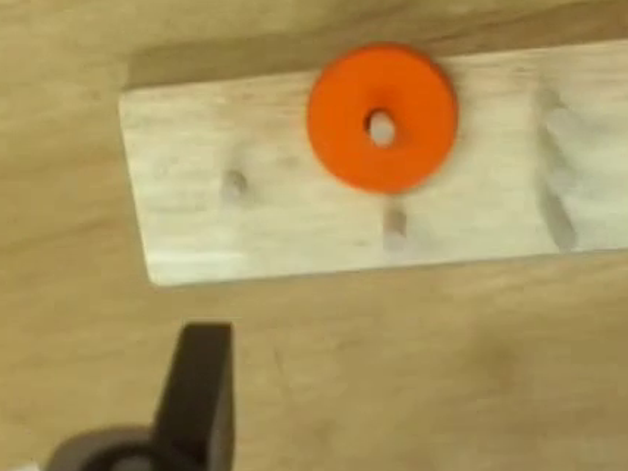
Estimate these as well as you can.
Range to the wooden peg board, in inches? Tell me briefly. 11.4 inches from the camera.
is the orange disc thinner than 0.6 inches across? Nope.
